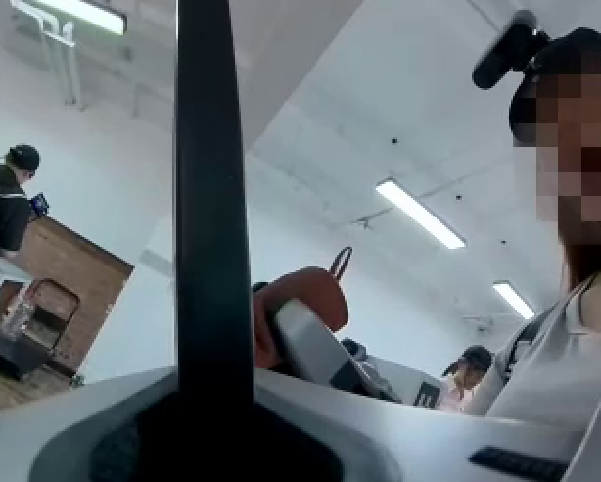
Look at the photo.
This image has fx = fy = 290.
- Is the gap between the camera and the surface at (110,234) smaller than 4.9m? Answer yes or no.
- Yes.
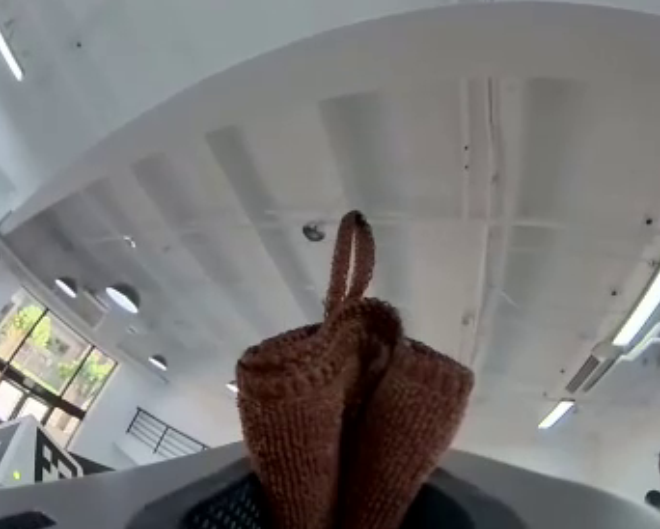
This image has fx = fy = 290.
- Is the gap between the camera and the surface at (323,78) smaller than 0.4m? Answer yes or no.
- No.
